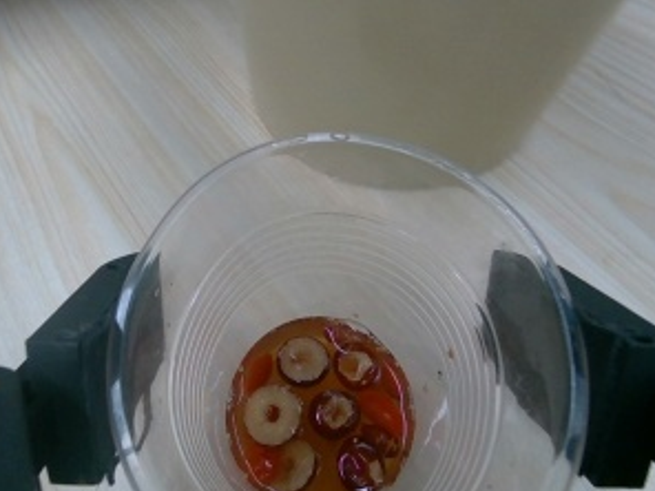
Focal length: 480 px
> How far off is the point at (x=545, y=153) from whoever took this picture, in inches?
8.5
> the point at (x=324, y=385) further from lens than the point at (x=647, y=350)
Write 1 for yes and 0 for no.
1
> depth check: the point at (x=645, y=23) vs the point at (x=67, y=237), which is farther
point at (x=645, y=23)
> What margin of depth does the point at (x=485, y=71) have over the point at (x=627, y=421), in inches?
3.0
> Quick check: how far is the point at (x=627, y=421) from the point at (x=324, y=385), in inches?
2.1
